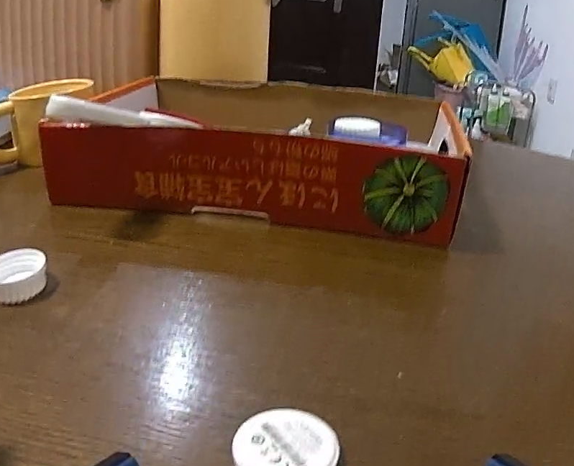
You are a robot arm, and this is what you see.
Distance of point <189, 152> from the lens? Use m. Tell me briefly.
Answer: That's 0.379 m.
how much further is point <67, 15> than point <311, 434> from the cam
Use m. Tell me briefly.
Answer: Estimated 0.421 m.
Please tell me the depth of point <92, 451> as seen from the camera. Use m. Tell me briefly.
Answer: Maybe 0.193 m.
